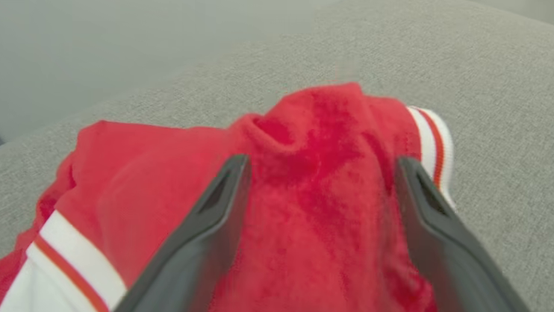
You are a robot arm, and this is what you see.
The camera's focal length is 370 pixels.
### Camera distance of pixel (387,295)?
Options: 5 centimetres | 9 centimetres
9 centimetres

### depth from camera for pixel (174,281)
Options: 3 centimetres | 4 centimetres | 7 centimetres
7 centimetres

### In this picture, how far from the camera is pixel (135,178)?
Options: 64 centimetres | 30 centimetres | 14 centimetres | 6 centimetres
14 centimetres

### Estimate the distance that separates pixel (135,178) and pixel (174,281).
Options: 4 centimetres | 8 centimetres
8 centimetres

### How far does the camera sit from pixel (233,310)?
Options: 4 centimetres | 2 centimetres | 9 centimetres | 1 centimetre
9 centimetres

### From this vantage point, how far off is pixel (111,245)?
Options: 13 centimetres | 7 centimetres
13 centimetres

### how far away is pixel (48,30) from the camera in this shot
Options: 15 centimetres | 51 centimetres | 28 centimetres
51 centimetres

### Report the depth value at pixel (246,144).
Options: 8 centimetres | 12 centimetres
12 centimetres

